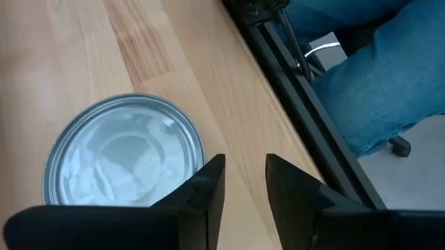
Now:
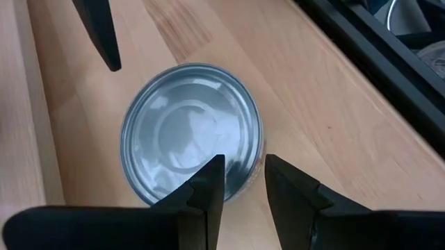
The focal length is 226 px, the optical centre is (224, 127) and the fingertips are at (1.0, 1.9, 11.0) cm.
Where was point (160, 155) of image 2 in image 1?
[95, 183]
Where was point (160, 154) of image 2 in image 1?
[95, 183]
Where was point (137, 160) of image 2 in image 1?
[64, 184]
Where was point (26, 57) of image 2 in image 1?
out of view
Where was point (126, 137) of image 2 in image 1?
[55, 159]
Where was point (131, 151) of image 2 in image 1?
[59, 174]
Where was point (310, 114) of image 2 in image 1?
[250, 163]
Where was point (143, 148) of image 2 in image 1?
[75, 174]
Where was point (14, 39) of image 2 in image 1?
out of view
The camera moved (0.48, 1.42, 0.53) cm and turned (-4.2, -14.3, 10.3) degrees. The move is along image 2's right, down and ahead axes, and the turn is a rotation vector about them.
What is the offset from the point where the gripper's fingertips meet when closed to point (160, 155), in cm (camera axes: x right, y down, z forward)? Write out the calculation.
In image 1: (95, 183)
Lens distortion: small
Without the rotation = (95, 183) rotated by (4.2, 14.3, -10.3) degrees = (172, 176)
Parallax in y = 176 - 155 = 21 px
Pixels from centre = 176 - 127 = 49 px
Depth = (focal length * move down - pixels from centre * move ahead) / parallax = (226 * 1.42 - 49 * 0.53) / 21 = (320.92 - 25.97) / 21 = 294.95 / 21 = 14.0 cm
Right of the camera = (x - centre x) * depth / focal length = (160 - 224) * 14.0 / 226 = -4.0 cm
Down from the camera = (y - centre y) * depth / focal length = (155 - 127) * 14.0 / 226 = 1.7 cm
Offset = (right, down, depth) - fingertips = (-4.0, 1.7, 14.0) - (1.0, 1.9, 11.0) = (-5.0, -0.2, 3.0) cm
Is that point where the fingertips would close? no
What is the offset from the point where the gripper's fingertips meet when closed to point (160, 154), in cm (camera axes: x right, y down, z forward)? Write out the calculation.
In image 1: (95, 183)
Lens distortion: small
Without the rotation = (95, 183) rotated by (4.2, 14.3, -10.3) degrees = (172, 176)
Parallax in y = 176 - 154 = 22 px
Pixels from centre = 176 - 127 = 49 px
Depth = (focal length * move down - pixels from centre * move ahead) / parallax = (226 * 1.42 - 49 * 0.53) / 22 = (320.92 - 25.97) / 22 = 294.95 / 22 = 13.4 cm
Right of the camera = (x - centre x) * depth / focal length = (160 - 224) * 13.4 / 226 = -3.8 cm
Down from the camera = (y - centre y) * depth / focal length = (154 - 127) * 13.4 / 226 = 1.6 cm
Offset = (right, down, depth) - fingertips = (-3.8, 1.6, 13.4) - (1.0, 1.9, 11.0) = (-4.8, -0.3, 2.4) cm
Is that point where the fingertips would close? no
